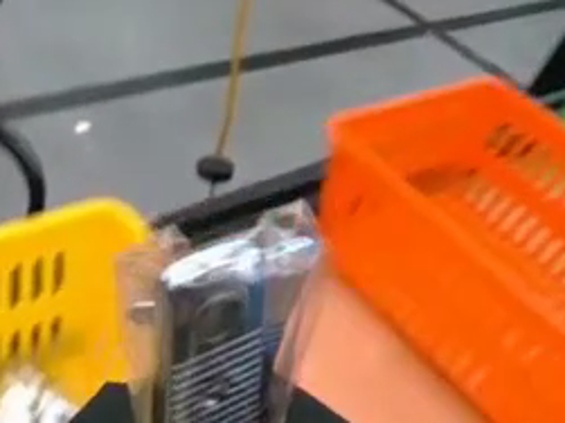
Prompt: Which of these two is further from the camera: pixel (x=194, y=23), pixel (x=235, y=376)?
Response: Pixel (x=194, y=23)

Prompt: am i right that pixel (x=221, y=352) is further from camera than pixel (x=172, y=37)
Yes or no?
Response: No

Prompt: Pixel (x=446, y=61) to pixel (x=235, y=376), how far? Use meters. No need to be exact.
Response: 2.6 m

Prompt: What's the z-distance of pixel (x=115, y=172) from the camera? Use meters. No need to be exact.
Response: 1.6 m

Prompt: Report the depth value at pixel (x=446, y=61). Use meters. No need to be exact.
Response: 2.6 m

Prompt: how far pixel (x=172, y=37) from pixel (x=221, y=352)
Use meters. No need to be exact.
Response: 2.2 m

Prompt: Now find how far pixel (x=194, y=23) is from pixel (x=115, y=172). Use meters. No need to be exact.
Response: 0.8 m

